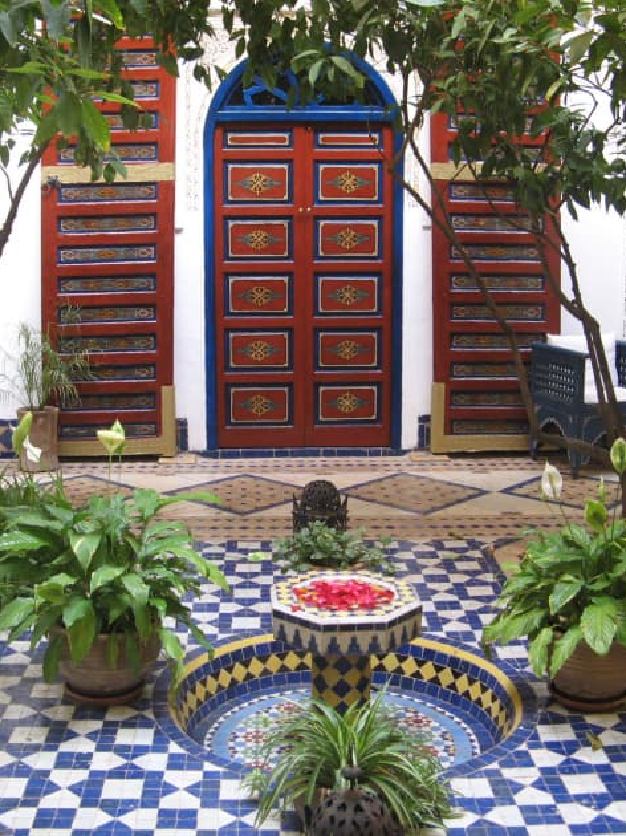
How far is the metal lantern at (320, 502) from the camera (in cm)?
544.9
